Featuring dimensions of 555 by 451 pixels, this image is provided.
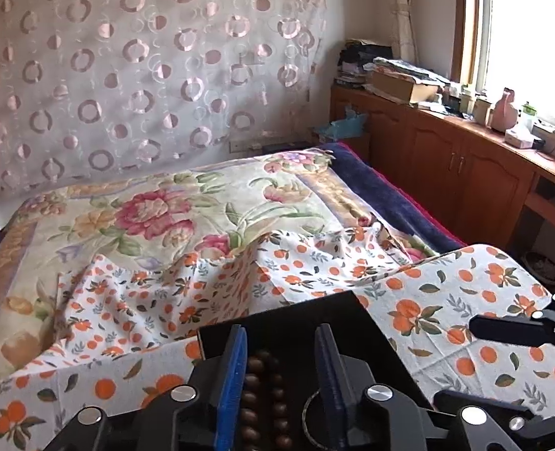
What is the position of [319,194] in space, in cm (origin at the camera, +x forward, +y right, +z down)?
(109.1, 14.6, -11.0)

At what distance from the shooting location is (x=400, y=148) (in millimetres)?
1654

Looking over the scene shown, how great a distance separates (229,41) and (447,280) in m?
1.867

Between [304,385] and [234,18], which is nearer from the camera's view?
[304,385]

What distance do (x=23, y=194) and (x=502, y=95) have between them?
9.154ft

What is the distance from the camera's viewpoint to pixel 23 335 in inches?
19.16

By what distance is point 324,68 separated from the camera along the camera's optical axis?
6.551ft

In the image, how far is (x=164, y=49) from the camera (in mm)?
1556

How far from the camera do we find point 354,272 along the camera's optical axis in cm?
63.4

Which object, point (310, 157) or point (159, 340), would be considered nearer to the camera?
point (159, 340)

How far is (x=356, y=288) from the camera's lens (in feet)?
1.061

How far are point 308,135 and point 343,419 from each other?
2189mm

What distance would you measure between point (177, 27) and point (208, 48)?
0.782 feet

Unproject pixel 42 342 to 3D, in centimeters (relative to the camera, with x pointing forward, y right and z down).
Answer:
(50.9, -51.6, 23.9)

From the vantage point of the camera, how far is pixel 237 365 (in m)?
0.095

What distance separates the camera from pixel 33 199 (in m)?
1.013

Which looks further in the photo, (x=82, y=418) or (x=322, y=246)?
(x=322, y=246)
